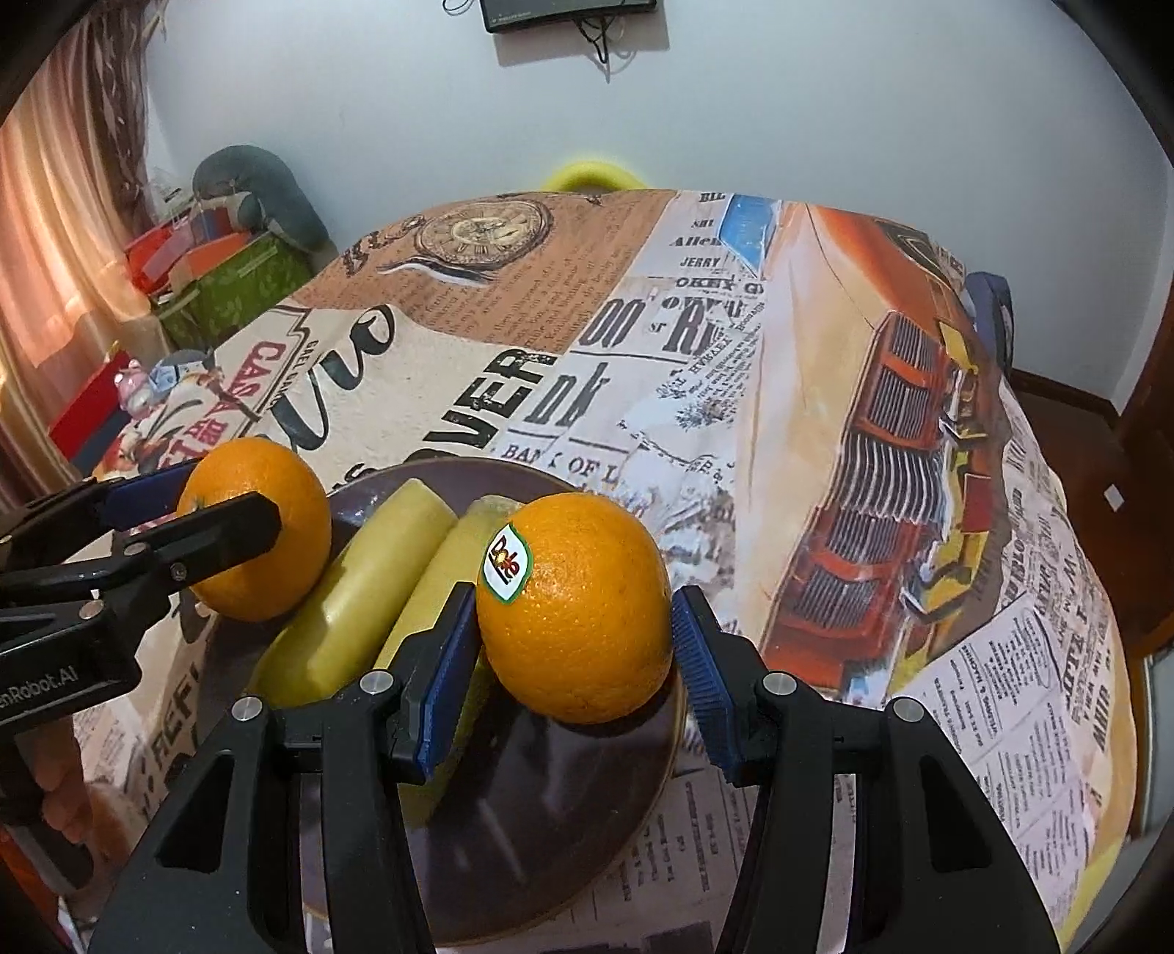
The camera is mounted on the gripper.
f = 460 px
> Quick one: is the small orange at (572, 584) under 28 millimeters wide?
no
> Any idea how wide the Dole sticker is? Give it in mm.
It measures about 13 millimeters.
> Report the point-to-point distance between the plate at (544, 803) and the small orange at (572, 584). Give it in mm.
I'd say 79 millimeters.
